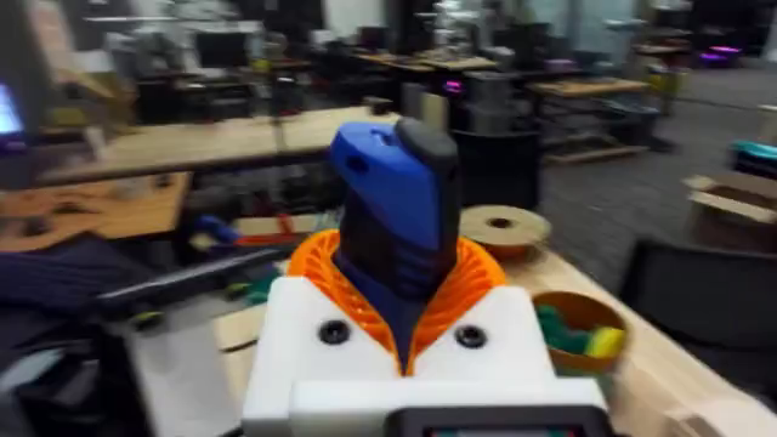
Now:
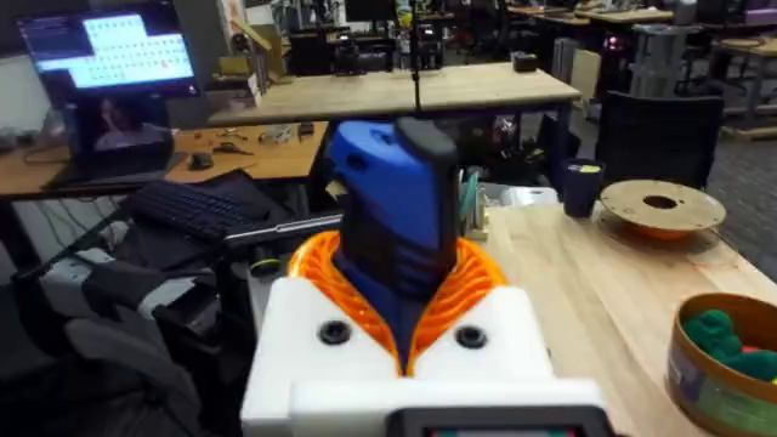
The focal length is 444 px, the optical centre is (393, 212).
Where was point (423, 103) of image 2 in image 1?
[289, 148]
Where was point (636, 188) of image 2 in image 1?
[481, 213]
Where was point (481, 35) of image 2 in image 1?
[337, 81]
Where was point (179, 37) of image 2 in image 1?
[1, 88]
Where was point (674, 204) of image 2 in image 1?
[512, 224]
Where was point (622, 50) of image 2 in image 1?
[460, 93]
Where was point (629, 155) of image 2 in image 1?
[476, 185]
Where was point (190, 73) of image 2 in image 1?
[13, 127]
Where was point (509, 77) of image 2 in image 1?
[367, 119]
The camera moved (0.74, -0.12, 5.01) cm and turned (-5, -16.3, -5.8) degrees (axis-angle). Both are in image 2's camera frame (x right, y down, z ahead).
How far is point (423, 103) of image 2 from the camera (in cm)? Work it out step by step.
Same point in image 1: (289, 148)
Lens distortion: small
With the camera's turn undone = (289, 148) rotated by (5, 16.3, 5.8) degrees = (425, 106)
Disparity in y = 106 - 103 = 3 px, too small to triangulate
Depth by eye ≈ 226.2 cm
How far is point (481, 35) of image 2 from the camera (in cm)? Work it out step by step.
Same point in image 1: (337, 81)
Lens distortion: small
With the camera's turn undone = (337, 81) rotated by (5, 16.3, 5.8) degrees = (481, 37)
Disparity in y = 37 - 35 = 2 px, too small to triangulate
Depth by eye ≈ 508.6 cm
